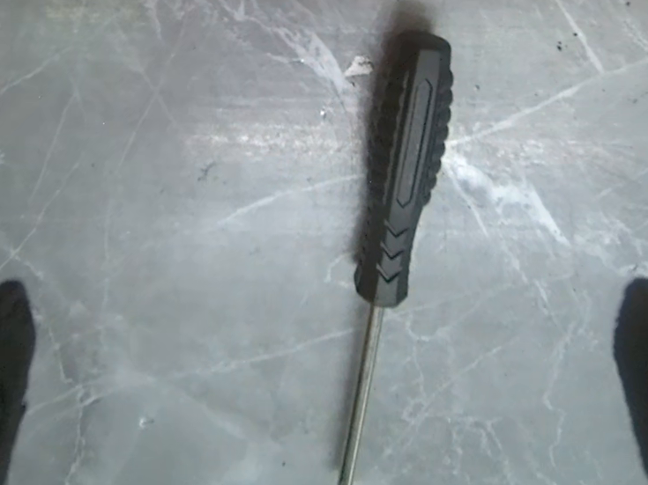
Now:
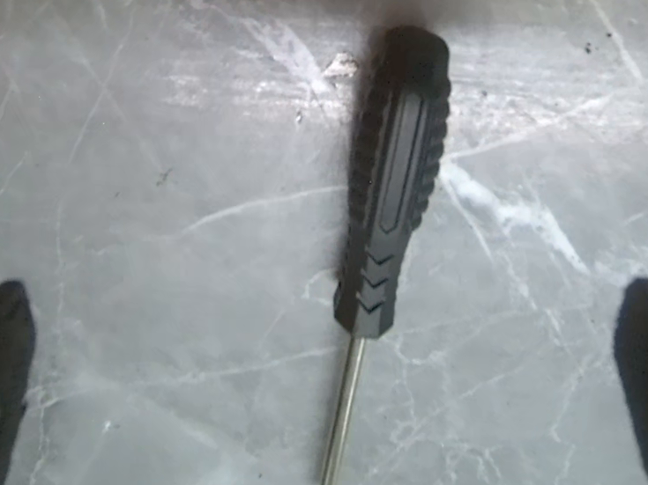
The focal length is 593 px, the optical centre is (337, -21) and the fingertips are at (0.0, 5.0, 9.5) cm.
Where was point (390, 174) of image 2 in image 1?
[405, 153]
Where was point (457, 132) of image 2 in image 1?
[456, 121]
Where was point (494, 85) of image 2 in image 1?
[485, 80]
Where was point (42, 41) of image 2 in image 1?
[104, 53]
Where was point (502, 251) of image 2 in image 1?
[496, 228]
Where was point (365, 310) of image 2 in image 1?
[384, 280]
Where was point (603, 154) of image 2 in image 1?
[576, 137]
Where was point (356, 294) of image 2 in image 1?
[376, 266]
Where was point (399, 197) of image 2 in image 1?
[413, 174]
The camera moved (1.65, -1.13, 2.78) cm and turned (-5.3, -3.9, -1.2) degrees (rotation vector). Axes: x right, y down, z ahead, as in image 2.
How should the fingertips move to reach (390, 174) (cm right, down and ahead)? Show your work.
Same point in image 1: (405, 153)
Lens distortion: small
Corrected for the turn = (405, 153) rotated by (5.3, 3.9, 1.2) degrees = (441, 98)
Parallax in y = 98 - 174 = -76 px
Pixels from centre = 98 - (-21) = 119 px
Depth = (focal length · move down - pixels from centre · move ahead) / parallax = (593 · (-1.13) - 119 · 2.78) / (-76) = (-670.09 - 330.82) / (-76) = -1000.91 / (-76) = 13.2 cm
Right of the camera ≈ 1.2 cm
Down from the camera ≈ 4.1 cm
Offset = (right, down, depth) - fingertips = (1.2, 4.1, 13.2) - (0.0, 5.0, 9.5) = (1.2, -0.9, 3.7) cm
Would closing now pinch that exact spot? no
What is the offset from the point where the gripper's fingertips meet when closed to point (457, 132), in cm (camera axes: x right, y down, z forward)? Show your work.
Same point in image 1: (456, 121)
Lens distortion: small
Corrected for the turn = (456, 121) rotated by (5.3, 3.9, 1.2) degrees = (494, 69)
Parallax in y = 69 - 132 = -63 px
Pixels from centre = 69 - (-21) = 90 px
Depth = (focal length · move down - pixels from centre · move ahead) / parallax = (593 · (-1.13) - 90 · 2.78) / (-63) = (-670.09 - 250.2) / (-63) = -920.29 / (-63) = 14.6 cm
Right of the camera ≈ 3.0 cm
Down from the camera ≈ 3.5 cm
Offset = (right, down, depth) - fingertips = (3.0, 3.5, 14.6) - (0.0, 5.0, 9.5) = (3.0, -1.5, 5.1) cm
Would closing now pinch that exact spot? no
